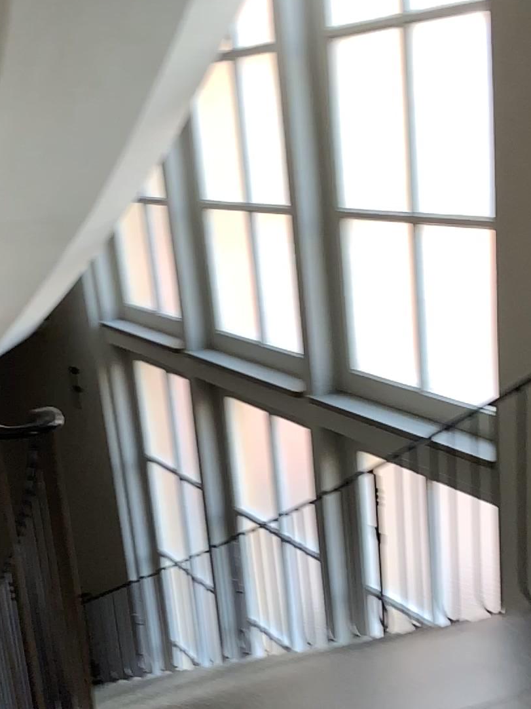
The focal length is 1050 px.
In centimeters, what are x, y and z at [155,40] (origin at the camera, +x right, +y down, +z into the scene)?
(-48, -137, 474)

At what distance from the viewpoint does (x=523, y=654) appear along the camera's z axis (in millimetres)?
2842

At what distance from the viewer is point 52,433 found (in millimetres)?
2446

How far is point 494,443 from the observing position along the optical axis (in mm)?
4292

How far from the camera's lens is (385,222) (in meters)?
5.04

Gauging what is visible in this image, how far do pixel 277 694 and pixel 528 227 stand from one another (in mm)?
2012

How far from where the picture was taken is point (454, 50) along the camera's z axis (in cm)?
441

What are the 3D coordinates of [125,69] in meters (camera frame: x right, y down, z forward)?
(-0.63, -1.27, 4.85)

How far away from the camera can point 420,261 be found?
490 cm

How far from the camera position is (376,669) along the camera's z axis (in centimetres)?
285

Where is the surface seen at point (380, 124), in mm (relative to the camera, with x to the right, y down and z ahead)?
(537, -1062, 4958)

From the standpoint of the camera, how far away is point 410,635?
3057mm

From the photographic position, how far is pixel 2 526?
2.64m
